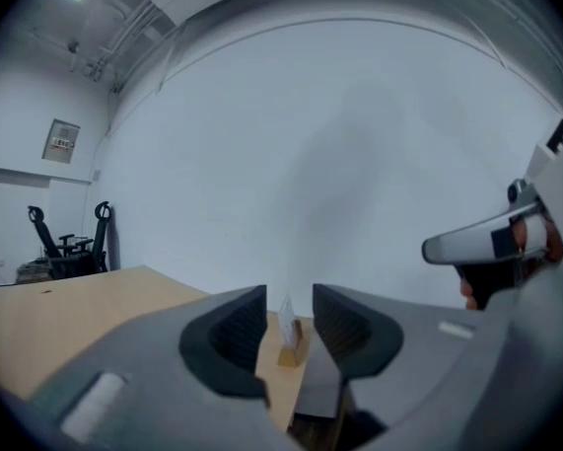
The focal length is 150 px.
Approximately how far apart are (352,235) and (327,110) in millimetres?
423

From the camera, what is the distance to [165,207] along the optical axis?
631mm

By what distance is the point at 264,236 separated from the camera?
48.5 centimetres

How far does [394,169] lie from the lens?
362 mm

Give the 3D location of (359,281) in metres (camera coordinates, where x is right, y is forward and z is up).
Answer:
(0.232, 0.405, -0.172)

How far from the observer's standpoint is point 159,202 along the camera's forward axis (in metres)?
0.647

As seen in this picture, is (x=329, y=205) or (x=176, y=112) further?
(x=176, y=112)

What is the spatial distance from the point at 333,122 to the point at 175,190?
728 millimetres

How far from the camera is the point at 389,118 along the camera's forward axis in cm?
35.0

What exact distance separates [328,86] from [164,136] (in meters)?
0.892

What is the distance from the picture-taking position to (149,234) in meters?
0.683

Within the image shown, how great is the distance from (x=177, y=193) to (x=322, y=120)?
26.69 inches

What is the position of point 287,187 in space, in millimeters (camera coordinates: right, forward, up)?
(19, 458, 122)

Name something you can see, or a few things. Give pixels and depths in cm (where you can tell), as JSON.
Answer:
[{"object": "card stand", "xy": [289, 351]}, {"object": "pale wall", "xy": [357, 160], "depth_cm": 39.3}]

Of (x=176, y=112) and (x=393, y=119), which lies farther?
(x=176, y=112)

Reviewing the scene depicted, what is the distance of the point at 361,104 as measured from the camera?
1.220ft

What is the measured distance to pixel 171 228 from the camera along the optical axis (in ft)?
2.032

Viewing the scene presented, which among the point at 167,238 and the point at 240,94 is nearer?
the point at 240,94
